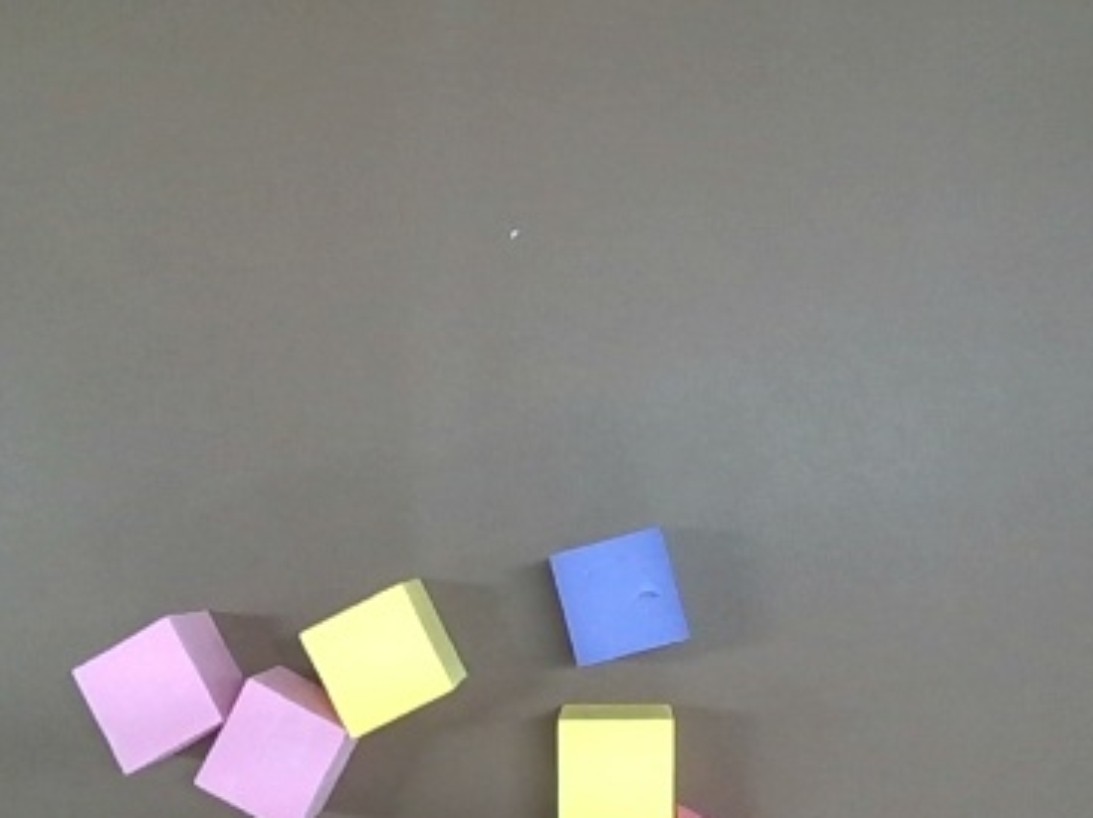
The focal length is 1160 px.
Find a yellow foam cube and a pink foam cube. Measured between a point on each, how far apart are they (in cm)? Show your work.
Yellow foam cube: at (386, 658), depth ≈ 59.8 cm
Pink foam cube: at (165, 685), depth ≈ 59.9 cm
Gap in the image plane ≈ 11.6 cm
Depth gap = 59.9 - 59.8 = 0.1 cm
Distance = √(gap in the image plane² + depth gap²) = √(11.6² + 0.1²) = 11.6 cm
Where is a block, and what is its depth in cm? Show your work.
Position in the image: (279, 753)
Edge pixels: (228, 721), (337, 778)
Apparent size = √((337 - 228)² + (778 - 721)²) = 123 px
Real size ≈ 6.4 cm
Distance = focal length · real size / apparent size = 1160 · 6.4 / 123 = 60.4 cm
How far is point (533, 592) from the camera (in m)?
0.657
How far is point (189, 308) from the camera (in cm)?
66.1
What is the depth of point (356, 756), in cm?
66.0
